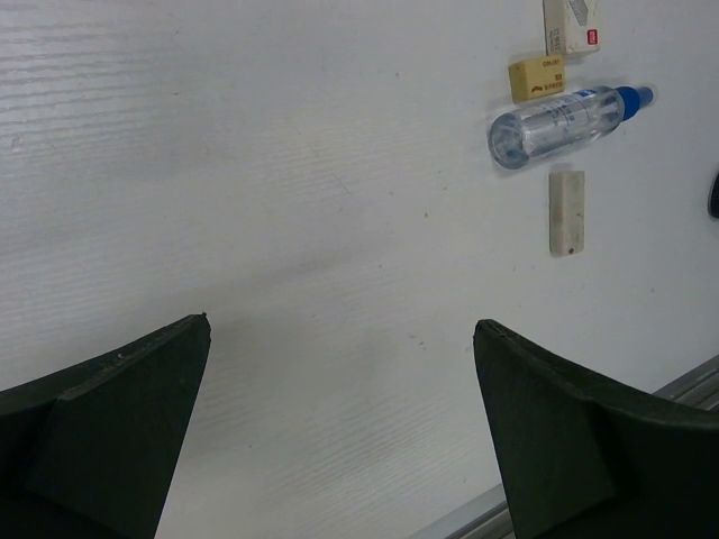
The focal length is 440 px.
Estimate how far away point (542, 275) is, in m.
0.292
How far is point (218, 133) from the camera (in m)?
0.190
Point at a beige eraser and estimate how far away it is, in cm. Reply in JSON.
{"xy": [537, 79], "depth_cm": 25.3}
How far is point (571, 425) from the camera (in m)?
0.085
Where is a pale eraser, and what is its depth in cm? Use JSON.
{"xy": [566, 211], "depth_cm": 28.0}
